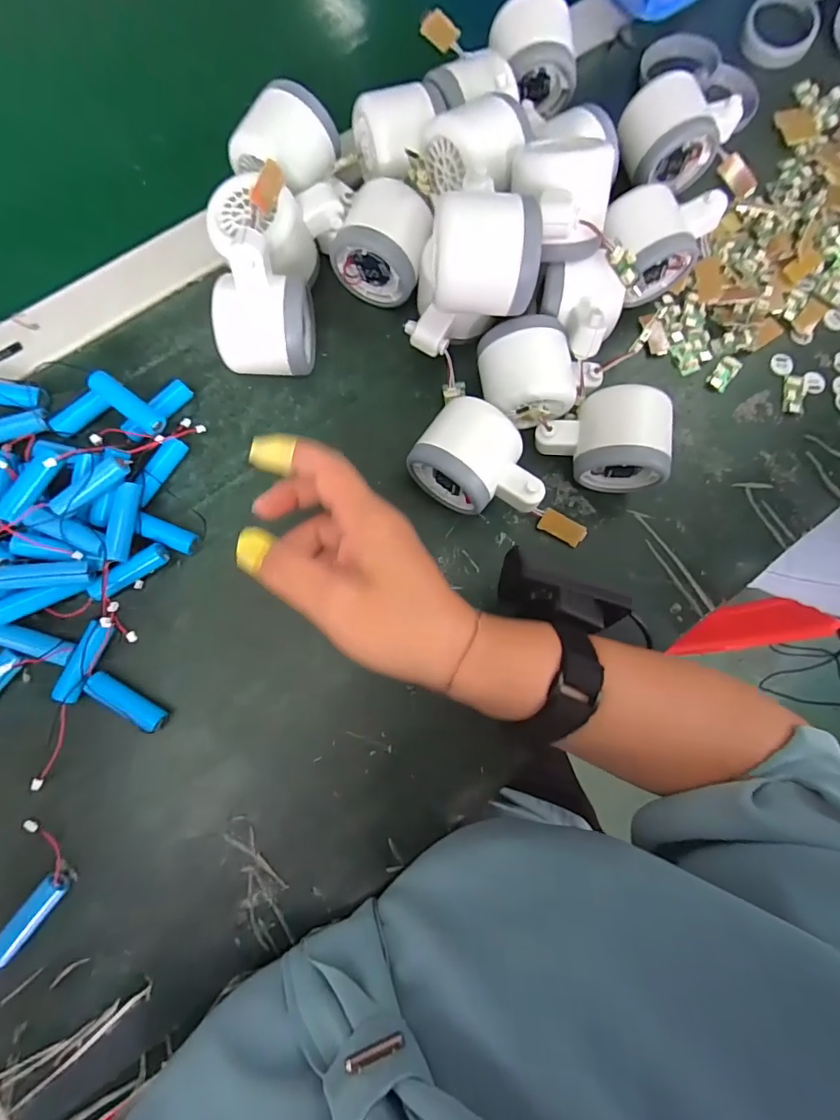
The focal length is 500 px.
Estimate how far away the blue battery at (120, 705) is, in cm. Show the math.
Edge pixels: (87, 678), (163, 724)
Real size ~ 5.4 cm
Size in the image = sqrt((163 - 87)**2 + (724 - 678)**2) = 89 px
Depth = focal length * real size / size in the image = 500 * 5.4 / 89 = 30.3 cm
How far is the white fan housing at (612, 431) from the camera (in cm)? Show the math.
Edge pixels: (535, 438), (672, 438)
Real size ~ 9.2 cm
Size in the image = 672 - 535 = 137 px
Depth = focal length * real size / size in the image = 500 * 9.2 / 137 = 33.6 cm
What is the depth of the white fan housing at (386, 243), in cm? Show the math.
Edge pixels: (411, 187), (356, 298)
Real size ~ 8.5 cm
Size in the image = sqrt((411 - 356)**2 + (298 - 187)**2) = 124 px
Depth = focal length * real size / size in the image = 500 * 8.5 / 124 = 34.3 cm
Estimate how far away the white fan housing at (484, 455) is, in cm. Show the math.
Edge pixels: (413, 480), (540, 480)
Real size ~ 8.3 cm
Size in the image = 540 - 413 = 127 px
Depth = focal length * real size / size in the image = 500 * 8.3 / 127 = 32.7 cm
